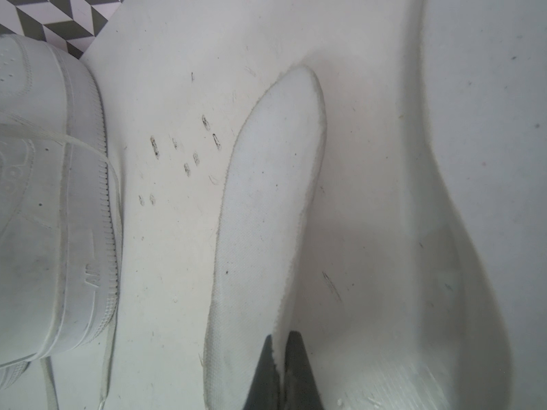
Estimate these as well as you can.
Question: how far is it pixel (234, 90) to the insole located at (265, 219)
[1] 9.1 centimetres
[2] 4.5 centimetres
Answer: 1

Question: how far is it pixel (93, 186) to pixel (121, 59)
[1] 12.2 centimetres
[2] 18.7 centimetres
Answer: 1

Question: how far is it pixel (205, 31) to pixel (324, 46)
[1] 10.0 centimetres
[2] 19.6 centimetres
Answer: 1

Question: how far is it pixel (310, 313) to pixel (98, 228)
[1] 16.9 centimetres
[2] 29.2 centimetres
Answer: 1

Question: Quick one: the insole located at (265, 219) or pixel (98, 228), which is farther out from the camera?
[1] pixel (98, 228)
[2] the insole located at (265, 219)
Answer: 1

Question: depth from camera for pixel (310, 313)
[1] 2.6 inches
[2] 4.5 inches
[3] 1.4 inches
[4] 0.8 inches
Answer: 2

